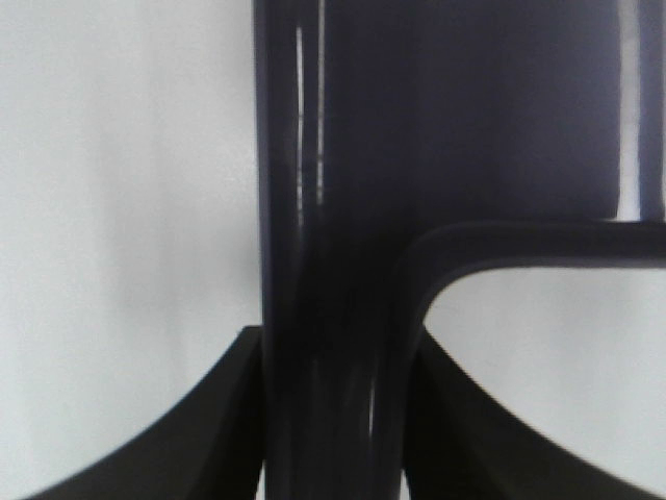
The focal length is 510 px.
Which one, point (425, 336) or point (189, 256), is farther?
point (189, 256)

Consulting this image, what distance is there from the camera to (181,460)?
6.8cm

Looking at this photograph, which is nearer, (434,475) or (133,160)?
(434,475)

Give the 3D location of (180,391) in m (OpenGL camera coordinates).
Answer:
(-0.052, -0.057, -0.180)

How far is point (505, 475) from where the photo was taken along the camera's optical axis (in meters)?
0.06

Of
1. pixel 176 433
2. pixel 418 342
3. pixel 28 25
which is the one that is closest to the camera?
pixel 176 433

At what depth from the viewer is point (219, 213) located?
16.8cm

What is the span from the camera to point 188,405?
0.08 meters

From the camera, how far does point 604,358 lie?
18.0 cm

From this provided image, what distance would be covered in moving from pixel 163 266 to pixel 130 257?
0.01 meters

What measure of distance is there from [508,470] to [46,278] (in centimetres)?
15.8

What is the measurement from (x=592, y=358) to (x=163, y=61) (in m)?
0.17

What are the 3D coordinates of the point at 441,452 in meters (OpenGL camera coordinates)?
(0.018, -0.037, -0.085)

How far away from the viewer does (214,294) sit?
0.569 feet

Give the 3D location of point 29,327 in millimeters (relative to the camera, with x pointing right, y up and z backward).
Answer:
(-101, -34, -175)

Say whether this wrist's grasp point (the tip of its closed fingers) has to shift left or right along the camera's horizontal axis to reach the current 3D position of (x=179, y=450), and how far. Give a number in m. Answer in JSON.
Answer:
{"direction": "left", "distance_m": 0.020}

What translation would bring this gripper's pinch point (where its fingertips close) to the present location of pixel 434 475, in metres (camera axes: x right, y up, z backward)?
(0.018, -0.011, 0.031)

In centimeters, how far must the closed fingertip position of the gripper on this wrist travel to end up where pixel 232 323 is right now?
6.4

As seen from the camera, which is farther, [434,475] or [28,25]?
[28,25]

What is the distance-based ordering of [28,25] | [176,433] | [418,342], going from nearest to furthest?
[176,433] → [418,342] → [28,25]

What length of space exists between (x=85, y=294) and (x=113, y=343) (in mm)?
19

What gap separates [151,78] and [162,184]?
0.03 metres

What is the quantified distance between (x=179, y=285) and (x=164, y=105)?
0.193 ft

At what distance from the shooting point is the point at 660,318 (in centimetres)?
17.7

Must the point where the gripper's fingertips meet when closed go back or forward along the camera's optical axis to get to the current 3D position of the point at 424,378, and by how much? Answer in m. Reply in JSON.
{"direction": "back", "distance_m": 0.026}

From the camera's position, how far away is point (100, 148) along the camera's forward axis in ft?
0.54

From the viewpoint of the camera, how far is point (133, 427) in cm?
18.2
